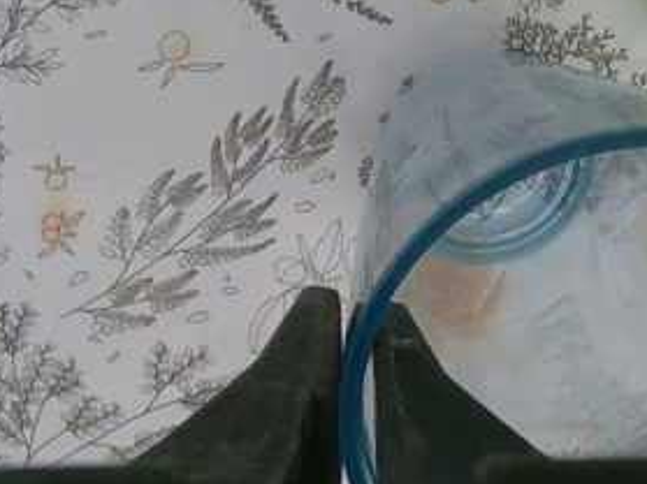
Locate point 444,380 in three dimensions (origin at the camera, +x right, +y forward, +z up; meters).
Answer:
(0.014, 0.108, -0.016)

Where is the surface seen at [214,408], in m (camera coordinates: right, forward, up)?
(-0.011, 0.096, -0.017)

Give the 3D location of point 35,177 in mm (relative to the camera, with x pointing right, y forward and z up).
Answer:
(-82, 261, 19)

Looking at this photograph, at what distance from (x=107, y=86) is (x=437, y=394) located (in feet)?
0.576

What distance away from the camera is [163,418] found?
9.3 cm

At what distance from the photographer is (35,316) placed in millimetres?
277

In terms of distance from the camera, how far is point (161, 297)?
27.5cm

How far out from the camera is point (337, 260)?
0.270 m

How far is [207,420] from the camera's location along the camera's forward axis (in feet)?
0.306

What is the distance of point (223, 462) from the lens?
8.0 cm

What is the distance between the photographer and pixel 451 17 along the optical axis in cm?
24.5

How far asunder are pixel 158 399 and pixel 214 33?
0.115 m

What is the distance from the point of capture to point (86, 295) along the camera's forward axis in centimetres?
27.5

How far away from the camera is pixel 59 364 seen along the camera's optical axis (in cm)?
28.3
